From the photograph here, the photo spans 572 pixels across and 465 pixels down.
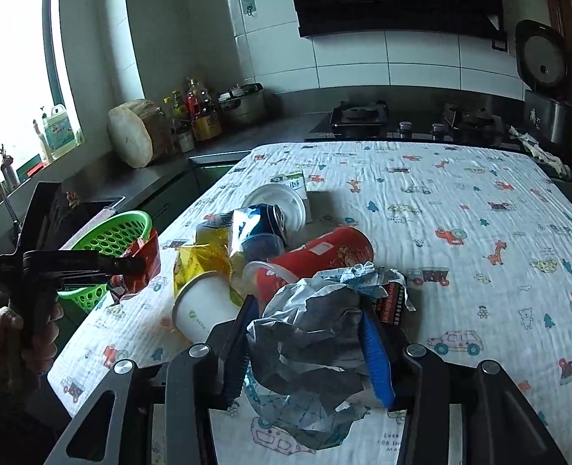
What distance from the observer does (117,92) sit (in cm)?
97.3

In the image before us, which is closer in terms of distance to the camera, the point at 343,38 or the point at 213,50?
the point at 343,38

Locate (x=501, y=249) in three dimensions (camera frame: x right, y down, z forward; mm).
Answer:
(275, 21, 253)

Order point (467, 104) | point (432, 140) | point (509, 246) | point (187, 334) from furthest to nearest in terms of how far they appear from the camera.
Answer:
point (467, 104), point (432, 140), point (509, 246), point (187, 334)

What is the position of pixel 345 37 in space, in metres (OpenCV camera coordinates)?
(0.244, -0.857, 0.895)

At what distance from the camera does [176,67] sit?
1.052m

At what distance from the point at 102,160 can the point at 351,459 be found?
1380 millimetres

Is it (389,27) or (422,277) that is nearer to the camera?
(422,277)

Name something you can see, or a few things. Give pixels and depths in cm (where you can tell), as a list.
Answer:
- table [476, 244]: 27.2 cm
- basket [114, 236]: 55.9 cm
- crumpled white wrapper [310, 330]: 9.9 cm
- rice cooker [553, 87]

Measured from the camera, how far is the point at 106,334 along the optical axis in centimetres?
27.1

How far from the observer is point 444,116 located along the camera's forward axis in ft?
2.717

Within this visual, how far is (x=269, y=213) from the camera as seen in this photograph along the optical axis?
29.9 cm

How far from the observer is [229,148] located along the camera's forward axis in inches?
34.95

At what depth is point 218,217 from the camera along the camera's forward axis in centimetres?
32.6

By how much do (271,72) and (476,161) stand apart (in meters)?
1.036

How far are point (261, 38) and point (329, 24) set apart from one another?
35.9 centimetres

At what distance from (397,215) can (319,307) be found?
0.298m

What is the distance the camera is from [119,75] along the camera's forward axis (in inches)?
35.67
